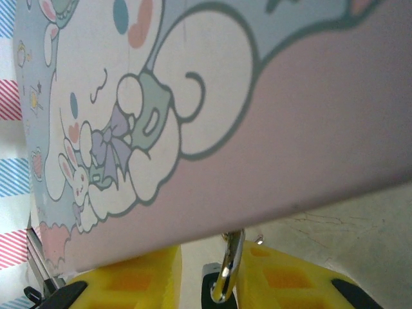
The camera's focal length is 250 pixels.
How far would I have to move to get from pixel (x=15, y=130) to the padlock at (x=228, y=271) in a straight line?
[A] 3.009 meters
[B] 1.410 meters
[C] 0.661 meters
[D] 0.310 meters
C
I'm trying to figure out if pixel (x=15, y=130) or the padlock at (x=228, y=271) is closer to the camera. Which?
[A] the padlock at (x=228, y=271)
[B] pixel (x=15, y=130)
A
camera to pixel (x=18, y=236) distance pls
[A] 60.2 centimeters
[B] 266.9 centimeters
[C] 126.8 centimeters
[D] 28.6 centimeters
A
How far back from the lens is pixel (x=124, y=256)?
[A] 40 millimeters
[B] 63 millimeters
B
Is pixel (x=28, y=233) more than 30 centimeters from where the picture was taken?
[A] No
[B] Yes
B
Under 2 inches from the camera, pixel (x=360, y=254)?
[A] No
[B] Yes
A
